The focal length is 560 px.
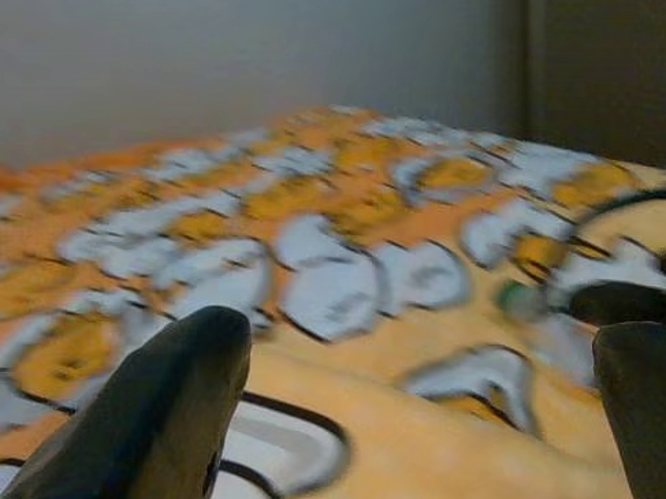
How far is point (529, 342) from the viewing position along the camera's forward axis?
1.315ft

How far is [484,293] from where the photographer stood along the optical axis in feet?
1.536

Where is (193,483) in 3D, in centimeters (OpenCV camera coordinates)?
(-1.9, 3.3, 7.8)

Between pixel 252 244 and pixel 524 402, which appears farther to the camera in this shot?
pixel 252 244

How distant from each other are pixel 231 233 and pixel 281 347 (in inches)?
11.45

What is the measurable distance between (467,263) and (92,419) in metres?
0.479

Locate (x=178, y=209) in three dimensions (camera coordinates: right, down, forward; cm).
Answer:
(-22.6, -5.7, 84.4)

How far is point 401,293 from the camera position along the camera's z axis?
1.631ft

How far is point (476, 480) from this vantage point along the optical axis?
239 millimetres

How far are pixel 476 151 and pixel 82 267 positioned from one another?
0.558 meters

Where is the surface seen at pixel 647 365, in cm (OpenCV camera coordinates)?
(4.8, 1.8, 8.0)

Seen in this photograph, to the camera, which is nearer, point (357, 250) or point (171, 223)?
point (357, 250)

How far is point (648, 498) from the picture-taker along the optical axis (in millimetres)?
80

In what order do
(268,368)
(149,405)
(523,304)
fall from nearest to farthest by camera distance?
(149,405)
(268,368)
(523,304)

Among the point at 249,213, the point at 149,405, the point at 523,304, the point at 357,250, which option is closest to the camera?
the point at 149,405

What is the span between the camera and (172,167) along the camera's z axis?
41.46 inches

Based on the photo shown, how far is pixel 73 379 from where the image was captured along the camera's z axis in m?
0.499

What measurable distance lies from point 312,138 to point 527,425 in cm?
80.5

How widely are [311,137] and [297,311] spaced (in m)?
0.607

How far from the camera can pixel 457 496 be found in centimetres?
23.7

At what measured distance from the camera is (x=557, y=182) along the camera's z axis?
2.154 ft

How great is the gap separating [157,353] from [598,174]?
68.1 centimetres

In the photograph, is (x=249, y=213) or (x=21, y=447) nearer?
(x=21, y=447)
